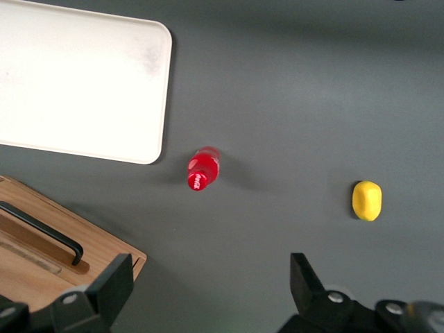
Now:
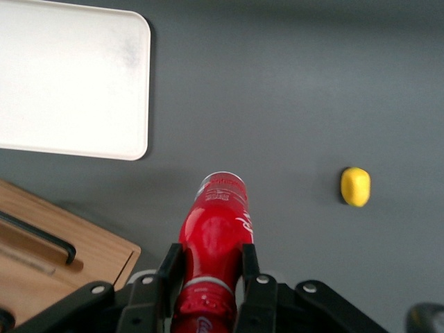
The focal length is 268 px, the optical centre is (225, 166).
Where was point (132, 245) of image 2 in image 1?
[137, 251]
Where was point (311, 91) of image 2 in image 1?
[324, 104]
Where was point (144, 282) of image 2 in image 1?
on the gripper
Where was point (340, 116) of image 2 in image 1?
[352, 129]
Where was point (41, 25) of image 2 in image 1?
[68, 31]
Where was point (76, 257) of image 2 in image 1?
[83, 259]
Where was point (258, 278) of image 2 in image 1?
on the gripper
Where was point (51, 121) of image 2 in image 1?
[68, 122]
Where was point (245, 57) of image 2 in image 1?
[261, 69]
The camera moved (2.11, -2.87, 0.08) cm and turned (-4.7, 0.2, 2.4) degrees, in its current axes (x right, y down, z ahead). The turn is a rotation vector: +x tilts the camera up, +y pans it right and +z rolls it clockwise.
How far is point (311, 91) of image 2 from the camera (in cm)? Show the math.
Match in image 1: (324, 104)
Lens distortion: small
With the camera's turn undone = (324, 104) rotated by (4.7, -0.2, -2.4) degrees = (322, 76)
Shift in y = 76 − 91 = -15 px
Pixels from centre = 76 − 166 = -90 px
Depth = (focal length × move down − pixels from centre × move ahead) / shift = (268 × (-2.87) − (-90) × 0.08) / (-15) = (-769.16 − (-7.2)) / (-15) = -761.96 / (-15) = 50.8 cm
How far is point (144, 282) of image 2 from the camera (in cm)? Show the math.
Match in image 1: it moves with the camera, so can't triangulate
Depth ≈ 10.6 cm
